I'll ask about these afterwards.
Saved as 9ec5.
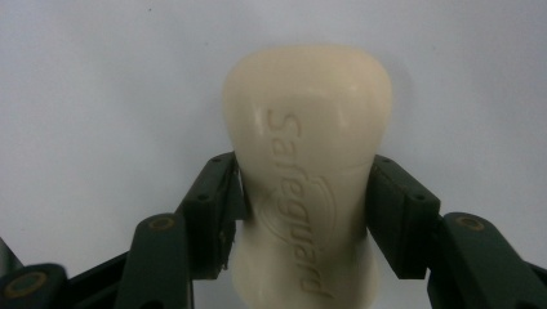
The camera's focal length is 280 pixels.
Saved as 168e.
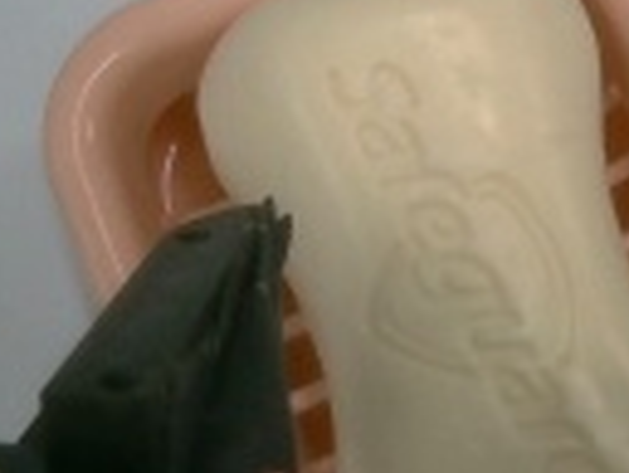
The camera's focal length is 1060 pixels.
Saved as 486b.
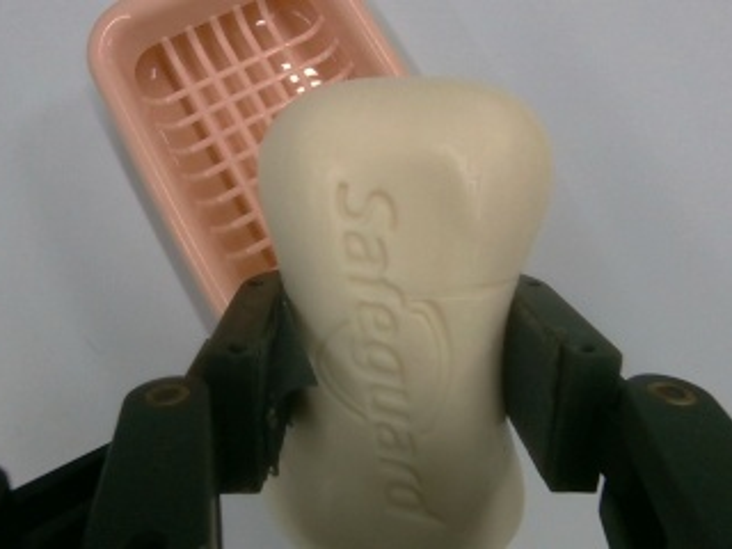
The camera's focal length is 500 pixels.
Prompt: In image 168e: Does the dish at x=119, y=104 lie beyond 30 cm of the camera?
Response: no

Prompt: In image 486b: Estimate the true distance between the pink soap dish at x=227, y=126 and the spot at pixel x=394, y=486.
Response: The estimated distance from the spot at pixel x=394, y=486 to the pink soap dish at x=227, y=126 is 12.8 cm.

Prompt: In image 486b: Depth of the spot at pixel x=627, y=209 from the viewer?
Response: Measured from the camera, the spot at pixel x=627, y=209 is 19.0 cm away.

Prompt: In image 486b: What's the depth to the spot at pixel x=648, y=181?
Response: Looking through the camera, the spot at pixel x=648, y=181 is about 19.2 cm away.

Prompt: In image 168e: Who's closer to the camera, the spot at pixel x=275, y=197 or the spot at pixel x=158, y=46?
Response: Depth-wise, of the spot at pixel x=275, y=197 and the spot at pixel x=158, y=46, the nearer is the spot at pixel x=275, y=197.

